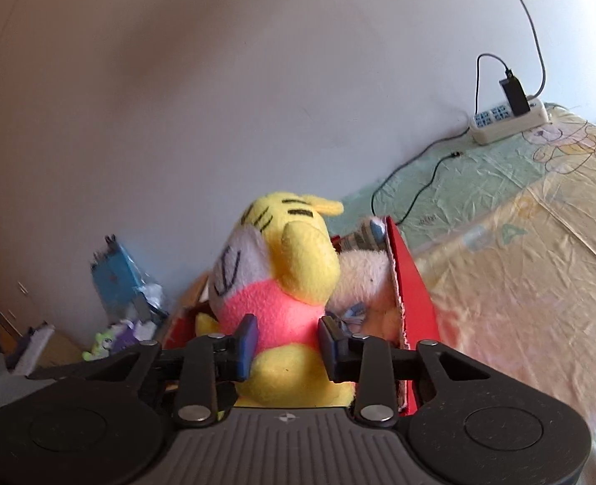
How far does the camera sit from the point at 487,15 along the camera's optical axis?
43.4cm

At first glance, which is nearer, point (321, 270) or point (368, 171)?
point (321, 270)

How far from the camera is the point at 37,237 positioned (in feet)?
3.176

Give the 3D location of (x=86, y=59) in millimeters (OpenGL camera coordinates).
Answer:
(-562, 497, -584)

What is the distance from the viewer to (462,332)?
26.7cm

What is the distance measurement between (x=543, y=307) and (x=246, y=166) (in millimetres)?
648

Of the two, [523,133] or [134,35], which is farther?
[134,35]

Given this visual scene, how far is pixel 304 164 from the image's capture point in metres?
0.691

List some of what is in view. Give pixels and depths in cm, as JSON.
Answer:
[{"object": "bed", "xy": [517, 234], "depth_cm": 30.6}]

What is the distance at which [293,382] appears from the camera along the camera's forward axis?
0.406 feet

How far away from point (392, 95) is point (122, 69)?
646 mm

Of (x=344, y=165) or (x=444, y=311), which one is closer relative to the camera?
(x=444, y=311)

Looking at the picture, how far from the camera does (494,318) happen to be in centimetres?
25.3

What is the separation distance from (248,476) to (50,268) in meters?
1.480

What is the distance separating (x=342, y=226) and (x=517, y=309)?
397 millimetres

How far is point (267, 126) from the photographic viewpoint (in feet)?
2.143

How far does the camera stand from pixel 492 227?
0.342 meters

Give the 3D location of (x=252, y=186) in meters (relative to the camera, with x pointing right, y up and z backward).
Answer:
(-0.108, 0.135, -0.737)
